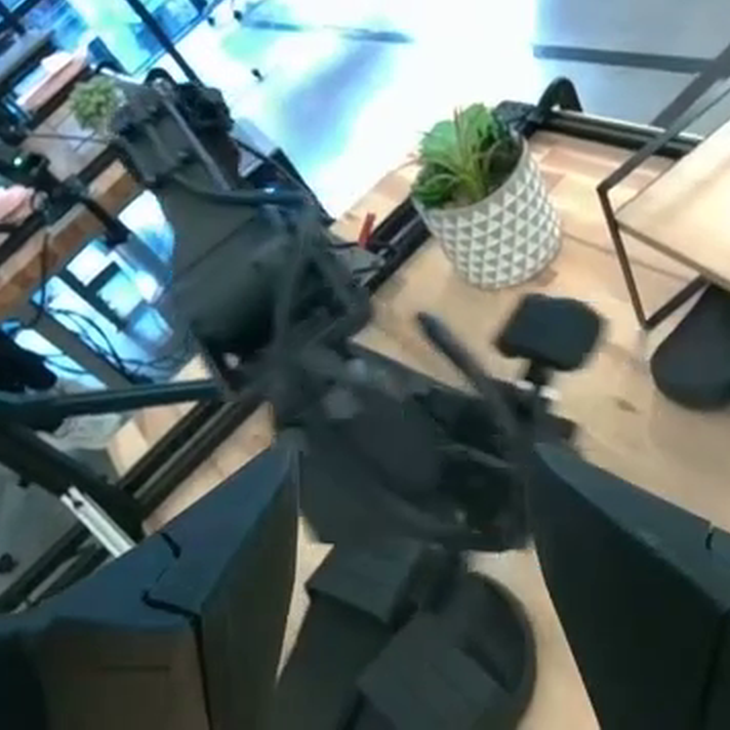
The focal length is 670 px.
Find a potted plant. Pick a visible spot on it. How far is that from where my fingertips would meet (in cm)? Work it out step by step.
Where the fingertips would meet: pixel (429, 474), depth ≈ 10.9 cm
Potted plant: pixel (480, 195), depth ≈ 67.4 cm
Ahead = object depth - fingertip depth = 67.4 - 10.9 = 56.5 cm
Right of the fingertips ≈ 10.7 cm
Down from the fingertips ≈ -18.6 cm
Total distance = √(ahead² + right² + down²) = √(56.5² + 10.7² + (-18.6)²) = 60.4 cm
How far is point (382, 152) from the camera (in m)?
2.578
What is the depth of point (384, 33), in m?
3.239
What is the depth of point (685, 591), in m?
0.066
